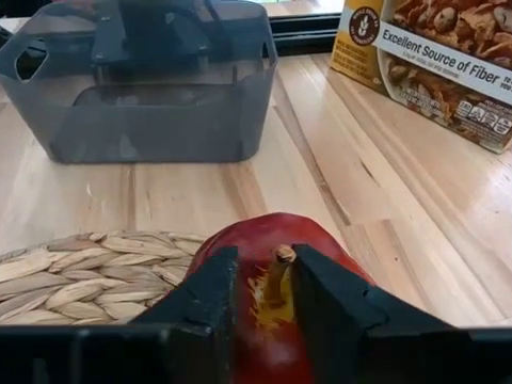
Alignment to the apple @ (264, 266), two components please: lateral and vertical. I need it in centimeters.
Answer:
Correction is 0.2 cm left and 0.2 cm down.
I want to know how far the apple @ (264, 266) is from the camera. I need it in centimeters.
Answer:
10.6 cm from the camera.
